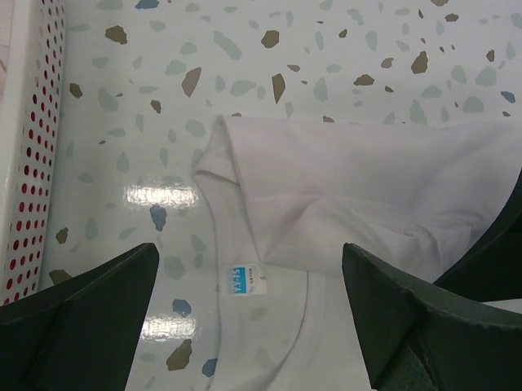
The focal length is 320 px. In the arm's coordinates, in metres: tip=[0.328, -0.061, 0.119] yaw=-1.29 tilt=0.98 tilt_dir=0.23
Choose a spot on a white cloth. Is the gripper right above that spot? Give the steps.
White cloth: pixel (294, 189)
Going straight down, the gripper lands at: (243, 247)
Error right in the image ≈ 0.042 m
Error up in the image ≈ 0.048 m
Image right, in the arm's axes = (cos(yaw), sin(yaw)) = (cos(-1.29), sin(-1.29)) = (0.277, -0.961)
Image up, in the arm's axes = (-sin(yaw), cos(yaw)) = (0.961, 0.277)
Move = error right × image right + error up × image up = 0.042 × (0.277, -0.961) + 0.048 × (0.961, 0.277) = (0.058, -0.027) m
Goal = tip + move = (0.328, -0.061) + (0.058, -0.027) = (0.386, -0.088) m
Distance to move = √(0.058² + (-0.027)²) = 0.064 m
Lined up (within 0.02 m)? 0.064 ≥ 0.02, so no
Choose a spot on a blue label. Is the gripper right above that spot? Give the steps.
Blue label: pixel (238, 272)
Going straight down, the gripper lands at: (243, 247)
Error right in the image ≈ -0.004 m
Error up in the image ≈ -0.020 m
Image right, in the arm's axes = (cos(yaw), sin(yaw)) = (cos(-1.29), sin(-1.29)) = (0.277, -0.961)
Image up, in the arm's axes = (-sin(yaw), cos(yaw)) = (0.961, 0.277)
Move = error right × image right + error up × image up = -0.004 × (0.277, -0.961) + (-0.020) × (0.961, 0.277) = (-0.020, -0.002) m
Goal = tip + move = (0.328, -0.061) + (-0.020, -0.002) = (0.308, -0.063) m
Distance to move = √((-0.020)² + (-0.002)²) = 0.02010 m
Lined up (within 0.02 m)? 0.02010 ≥ 0.02, so no
